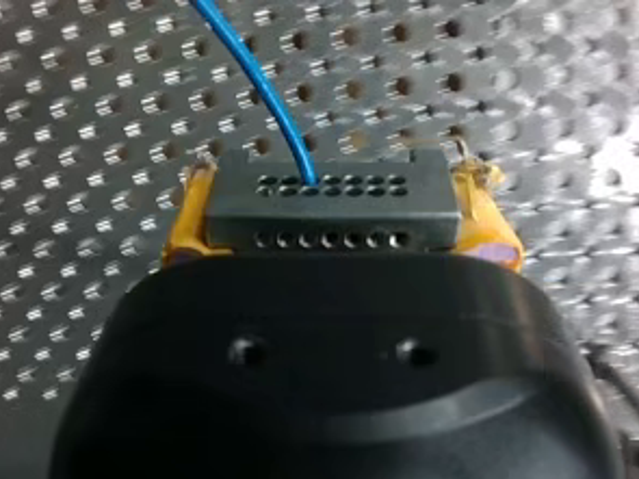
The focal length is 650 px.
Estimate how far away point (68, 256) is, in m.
0.290
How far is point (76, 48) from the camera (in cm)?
26.7
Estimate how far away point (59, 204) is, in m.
0.284
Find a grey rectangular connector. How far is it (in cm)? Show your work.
Pixel: (382, 204)
Opposite edges: (209, 200), (455, 200)
Span in the image = 455 - 209 = 246 px
Physical span ≈ 4.7 cm
Depth = focal length · physical span / span in the image = 650 · 4.7 / 246 = 12.4 cm
